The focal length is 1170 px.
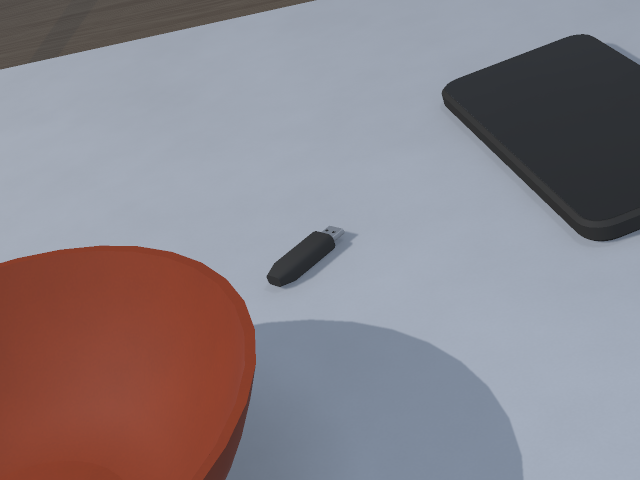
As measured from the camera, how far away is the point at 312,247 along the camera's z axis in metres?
0.426

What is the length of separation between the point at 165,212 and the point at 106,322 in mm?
130

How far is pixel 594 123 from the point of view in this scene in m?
0.442

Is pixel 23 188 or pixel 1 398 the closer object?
pixel 1 398

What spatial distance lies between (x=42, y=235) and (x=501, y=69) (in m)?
0.214

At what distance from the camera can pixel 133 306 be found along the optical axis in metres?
0.370

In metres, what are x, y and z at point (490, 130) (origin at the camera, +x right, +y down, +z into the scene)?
(0.068, -0.043, 0.461)

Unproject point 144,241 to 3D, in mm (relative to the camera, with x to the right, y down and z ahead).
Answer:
(-73, 1, 483)

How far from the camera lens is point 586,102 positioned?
1.505 feet

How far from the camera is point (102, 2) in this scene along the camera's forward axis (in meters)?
3.315

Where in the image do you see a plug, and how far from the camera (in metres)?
(303, 256), 0.423 metres

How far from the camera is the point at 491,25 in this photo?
574 mm

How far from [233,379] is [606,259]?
13.6 cm

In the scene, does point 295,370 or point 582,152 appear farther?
point 582,152

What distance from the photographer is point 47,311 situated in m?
0.383

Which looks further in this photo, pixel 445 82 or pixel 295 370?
pixel 445 82

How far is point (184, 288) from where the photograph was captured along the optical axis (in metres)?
0.352

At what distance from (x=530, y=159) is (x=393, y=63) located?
6.00 inches
